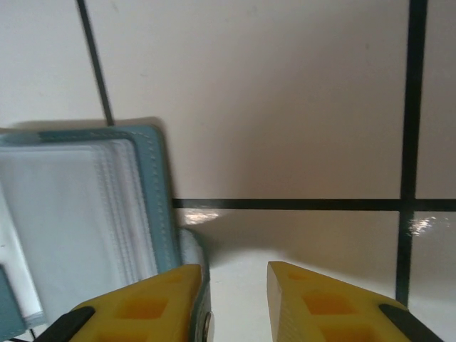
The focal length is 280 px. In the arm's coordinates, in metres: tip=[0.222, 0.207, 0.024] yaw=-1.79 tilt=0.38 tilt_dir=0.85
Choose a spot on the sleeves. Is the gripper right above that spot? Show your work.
Sleeves: at (71, 221)
Going straight down, the gripper lands at: (246, 254)
Offset right in the image ≈ -0.072 m
Offset up in the image ≈ 0.010 m
Image right, in the arm's axes = (cos(yaw), sin(yaw)) = (cos(-1.79), sin(-1.79)) = (-0.217, -0.976)
Image up, in the arm's axes = (-sin(yaw), cos(yaw)) = (0.976, -0.217)
Move = offset right × image right + offset up × image up = -0.072 × (-0.217, -0.976) + 0.010 × (0.976, -0.217) = (0.025, 0.068) m
Target = tip + move = (0.222, 0.207) + (0.025, 0.068) = (0.247, 0.275) m
Length of the move = √(0.025² + 0.068²) = 0.072 m
Lined up (within 0.02 m)? 0.072 ≥ 0.02, so no
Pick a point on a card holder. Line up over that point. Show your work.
Card holder: at (158, 192)
Going straight down, the gripper lands at: (246, 254)
Offset right in the image ≈ -0.033 m
Offset up in the image ≈ 0.023 m
Image right, in the arm's axes = (cos(yaw), sin(yaw)) = (cos(-1.79), sin(-1.79)) = (-0.217, -0.976)
Image up, in the arm's axes = (-sin(yaw), cos(yaw)) = (0.976, -0.217)
Move = offset right × image right + offset up × image up = -0.033 × (-0.217, -0.976) + 0.023 × (0.976, -0.217) = (0.030, 0.027) m
Target = tip + move = (0.222, 0.207) + (0.030, 0.027) = (0.252, 0.234) m
Length of the move = √(0.030² + 0.027²) = 0.040 m
Lined up already (within 0.02 m)? 0.040 ≥ 0.02, so no
